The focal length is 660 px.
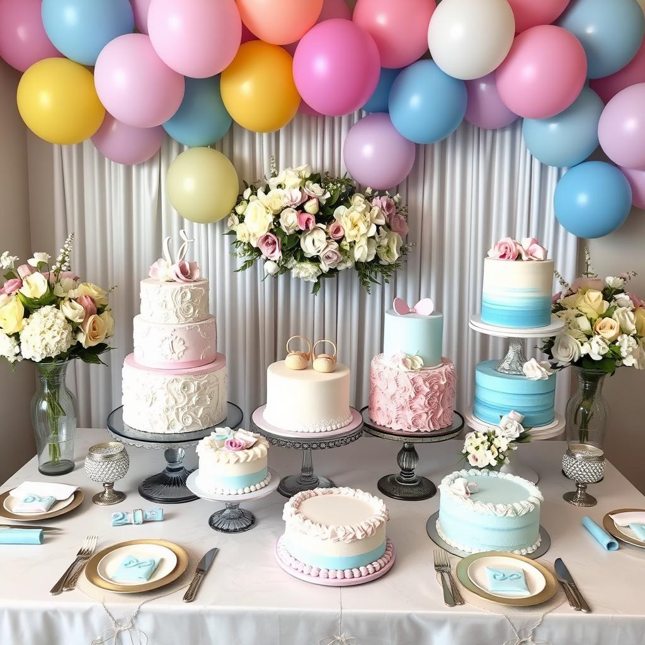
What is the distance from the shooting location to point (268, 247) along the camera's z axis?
7.48 ft

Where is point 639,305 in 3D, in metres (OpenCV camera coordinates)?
(1.07, -0.06, 2.25)

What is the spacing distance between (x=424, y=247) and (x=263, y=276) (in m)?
0.64

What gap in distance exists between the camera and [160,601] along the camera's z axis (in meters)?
1.53

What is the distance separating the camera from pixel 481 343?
2.67 meters

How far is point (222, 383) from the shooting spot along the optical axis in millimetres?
2162

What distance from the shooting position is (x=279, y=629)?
1.52m

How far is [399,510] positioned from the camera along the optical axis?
2.01 meters

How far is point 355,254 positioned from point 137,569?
1.19m

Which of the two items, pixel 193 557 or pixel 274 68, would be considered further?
pixel 274 68

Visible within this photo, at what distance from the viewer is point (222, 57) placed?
205 centimetres

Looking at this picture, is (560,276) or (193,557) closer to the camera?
(193,557)

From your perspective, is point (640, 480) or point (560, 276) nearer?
point (560, 276)

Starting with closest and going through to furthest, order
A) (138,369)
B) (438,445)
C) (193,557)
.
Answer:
(193,557), (138,369), (438,445)

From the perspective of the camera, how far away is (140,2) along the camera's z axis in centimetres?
217

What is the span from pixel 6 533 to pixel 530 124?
2049mm

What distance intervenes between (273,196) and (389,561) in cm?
125

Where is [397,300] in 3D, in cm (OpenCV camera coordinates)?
(24, -7, 216)

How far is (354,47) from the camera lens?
6.57 feet

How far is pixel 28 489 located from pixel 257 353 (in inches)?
40.1

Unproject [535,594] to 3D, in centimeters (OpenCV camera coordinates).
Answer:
(50, 64, 155)

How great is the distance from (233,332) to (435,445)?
0.92 meters

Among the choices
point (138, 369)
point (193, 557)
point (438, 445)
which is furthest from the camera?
point (438, 445)
